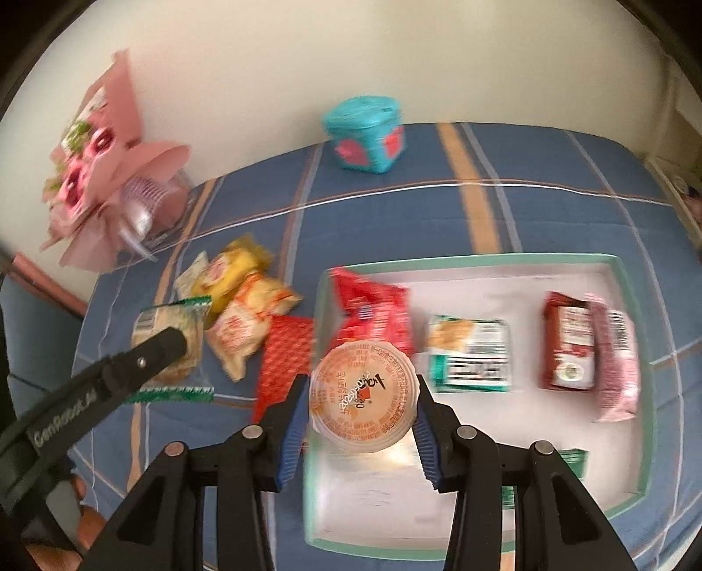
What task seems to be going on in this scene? Small packaged items seem to be getting moved between the table and a shallow tray.
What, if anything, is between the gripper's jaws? The gripper is holding a small round cup with a printed lid.
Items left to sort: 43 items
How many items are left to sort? There are 43 items left to sort.
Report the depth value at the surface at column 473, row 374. 0.167 m from the camera.
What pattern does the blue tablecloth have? Crossing stripes, like a plaid
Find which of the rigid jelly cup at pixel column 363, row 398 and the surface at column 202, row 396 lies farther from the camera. That's the surface at column 202, row 396.
